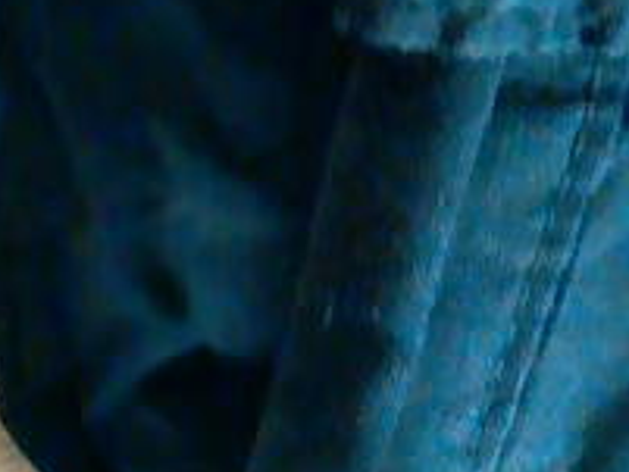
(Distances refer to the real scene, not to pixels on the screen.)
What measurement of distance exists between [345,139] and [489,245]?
0.071 ft

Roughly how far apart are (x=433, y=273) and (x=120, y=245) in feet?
0.103

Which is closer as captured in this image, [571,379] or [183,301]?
[183,301]

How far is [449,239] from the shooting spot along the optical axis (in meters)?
0.104

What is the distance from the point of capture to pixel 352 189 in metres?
0.098

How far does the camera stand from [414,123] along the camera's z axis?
3.81 inches

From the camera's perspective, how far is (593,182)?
0.361 ft

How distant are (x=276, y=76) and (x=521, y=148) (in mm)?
27

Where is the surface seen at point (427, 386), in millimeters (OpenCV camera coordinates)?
(12, 17, 113)

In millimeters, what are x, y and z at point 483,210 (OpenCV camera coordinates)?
(17, -3, 106)

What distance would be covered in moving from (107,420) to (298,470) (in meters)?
0.020

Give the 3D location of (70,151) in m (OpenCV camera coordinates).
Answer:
(-0.022, -0.008, 0.093)

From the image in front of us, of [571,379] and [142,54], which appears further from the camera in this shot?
[571,379]

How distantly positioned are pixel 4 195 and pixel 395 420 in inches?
1.93

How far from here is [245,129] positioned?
9.7cm

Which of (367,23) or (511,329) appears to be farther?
(511,329)

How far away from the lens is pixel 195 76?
0.310 ft

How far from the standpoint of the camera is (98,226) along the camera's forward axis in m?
0.095

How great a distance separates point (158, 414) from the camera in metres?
0.103

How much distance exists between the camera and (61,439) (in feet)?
0.330

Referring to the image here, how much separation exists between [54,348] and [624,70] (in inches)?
2.52
